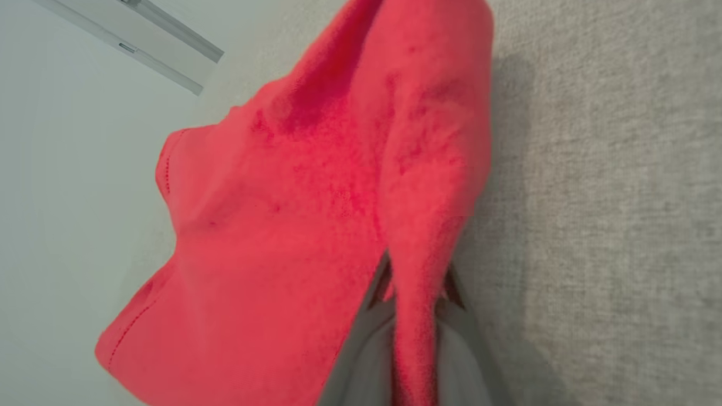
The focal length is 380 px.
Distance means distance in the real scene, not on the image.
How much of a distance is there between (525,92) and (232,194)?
0.375 ft

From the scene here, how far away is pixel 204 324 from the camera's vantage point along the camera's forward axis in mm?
155

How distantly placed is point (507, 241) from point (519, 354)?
3.3cm

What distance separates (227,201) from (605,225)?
0.429 ft

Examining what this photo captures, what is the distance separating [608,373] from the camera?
0.081m

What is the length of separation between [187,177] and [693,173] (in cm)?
18.9

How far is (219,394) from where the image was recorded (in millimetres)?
142

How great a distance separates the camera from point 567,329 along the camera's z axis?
0.300 ft

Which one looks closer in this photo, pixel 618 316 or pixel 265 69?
pixel 618 316

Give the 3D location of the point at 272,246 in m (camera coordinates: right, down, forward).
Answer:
(-0.031, 0.016, 0.139)

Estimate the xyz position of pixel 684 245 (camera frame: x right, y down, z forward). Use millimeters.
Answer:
(73, 9, 79)

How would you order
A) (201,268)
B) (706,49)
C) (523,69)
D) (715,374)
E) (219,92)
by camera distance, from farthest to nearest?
(219,92) → (201,268) → (523,69) → (706,49) → (715,374)

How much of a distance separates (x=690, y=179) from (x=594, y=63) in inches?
1.91

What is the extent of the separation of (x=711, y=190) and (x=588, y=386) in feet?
0.176

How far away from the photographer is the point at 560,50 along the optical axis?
0.124 metres

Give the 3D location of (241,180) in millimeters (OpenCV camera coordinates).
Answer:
(-45, -9, 150)

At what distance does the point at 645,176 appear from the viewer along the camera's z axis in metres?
0.090

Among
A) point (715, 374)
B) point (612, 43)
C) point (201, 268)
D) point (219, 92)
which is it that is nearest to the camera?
point (715, 374)

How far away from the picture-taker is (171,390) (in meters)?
0.167

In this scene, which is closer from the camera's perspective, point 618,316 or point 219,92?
point 618,316

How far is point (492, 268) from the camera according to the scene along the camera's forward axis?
0.113 metres

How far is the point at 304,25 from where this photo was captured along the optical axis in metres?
0.349

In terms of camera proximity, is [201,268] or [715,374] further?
[201,268]
